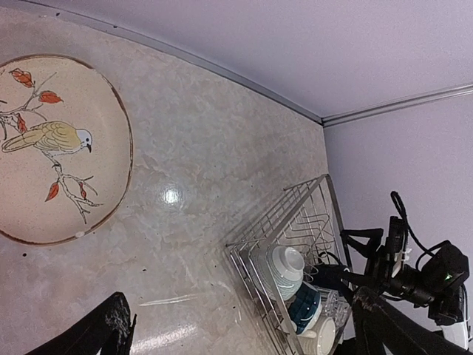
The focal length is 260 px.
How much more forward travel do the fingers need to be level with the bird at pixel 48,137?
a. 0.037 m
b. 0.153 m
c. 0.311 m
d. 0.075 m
b.
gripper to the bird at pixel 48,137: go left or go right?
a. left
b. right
a.
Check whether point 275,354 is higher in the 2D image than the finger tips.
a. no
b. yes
a.
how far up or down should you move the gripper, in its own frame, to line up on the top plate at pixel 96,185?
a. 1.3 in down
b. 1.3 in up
a.
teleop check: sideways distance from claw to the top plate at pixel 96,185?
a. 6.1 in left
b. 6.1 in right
a.
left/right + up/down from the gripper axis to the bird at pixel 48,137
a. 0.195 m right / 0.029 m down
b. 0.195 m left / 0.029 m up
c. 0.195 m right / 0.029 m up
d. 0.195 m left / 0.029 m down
b.
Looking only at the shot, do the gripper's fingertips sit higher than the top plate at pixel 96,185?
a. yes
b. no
b.
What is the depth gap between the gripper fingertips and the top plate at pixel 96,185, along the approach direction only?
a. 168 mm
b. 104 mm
a.
